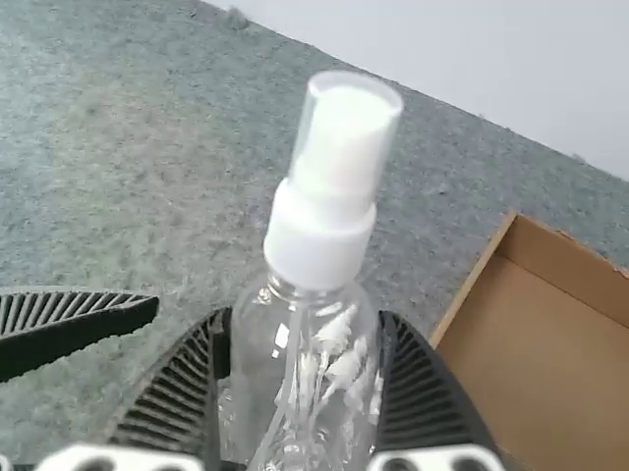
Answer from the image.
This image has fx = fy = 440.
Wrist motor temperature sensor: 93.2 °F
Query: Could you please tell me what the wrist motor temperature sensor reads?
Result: The wrist motor temperature sensor reads 93.2 °F.
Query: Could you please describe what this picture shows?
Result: A clear spray bottle with a white top is held between black ribbed gripper fingers above a mottled grey surface, with an open cardboard box to the right.
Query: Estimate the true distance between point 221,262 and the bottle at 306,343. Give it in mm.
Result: 234 millimetres
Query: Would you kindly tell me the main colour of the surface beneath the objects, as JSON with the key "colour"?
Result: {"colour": "grey"}
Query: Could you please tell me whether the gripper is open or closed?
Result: The gripper is closed around an object.
